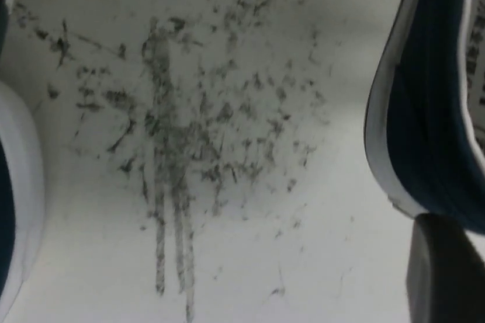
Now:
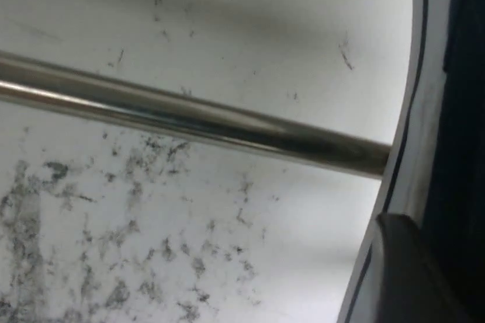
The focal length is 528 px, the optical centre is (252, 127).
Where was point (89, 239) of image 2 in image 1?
[203, 73]
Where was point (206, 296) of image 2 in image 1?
[288, 116]
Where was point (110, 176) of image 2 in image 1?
[214, 27]
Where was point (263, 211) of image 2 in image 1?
[329, 53]
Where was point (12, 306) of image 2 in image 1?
[155, 118]
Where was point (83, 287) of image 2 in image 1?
[201, 106]
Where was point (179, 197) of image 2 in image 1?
[264, 43]
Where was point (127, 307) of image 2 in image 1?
[232, 121]
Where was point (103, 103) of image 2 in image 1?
out of view
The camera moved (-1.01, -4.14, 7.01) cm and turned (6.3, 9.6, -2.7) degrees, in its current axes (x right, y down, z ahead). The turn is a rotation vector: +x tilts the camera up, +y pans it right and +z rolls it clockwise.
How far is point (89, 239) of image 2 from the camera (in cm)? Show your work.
In image 1: (203, 73)
Lens distortion: small
Without the rotation = (203, 73) rotated by (-6.3, -9.6, 2.7) degrees = (113, 126)
Shift in y = 126 - 239 = -113 px
Pixels from centre = 126 - 127 = -1 px
Depth = (focal length * move down - pixels from centre * move ahead) / shift = (528 * (-4.14) - (-1) * 7.01) / (-113) = (-2185.92 - (-7.01)) / (-113) = -2178.91 / (-113) = 19.3 cm
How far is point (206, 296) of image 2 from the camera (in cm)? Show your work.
In image 1: (288, 116)
Lens distortion: small
Without the rotation = (288, 116) rotated by (-6.3, -9.6, 2.7) degrees = (198, 174)
Shift in y = 174 - 296 = -122 px
Pixels from centre = 174 - 127 = 47 px
Depth = (focal length * move down - pixels from centre * move ahead) / shift = (528 * (-4.14) - 47 * 7.01) / (-122) = (-2185.92 - 329.47) / (-122) = -2515.39 / (-122) = 20.6 cm
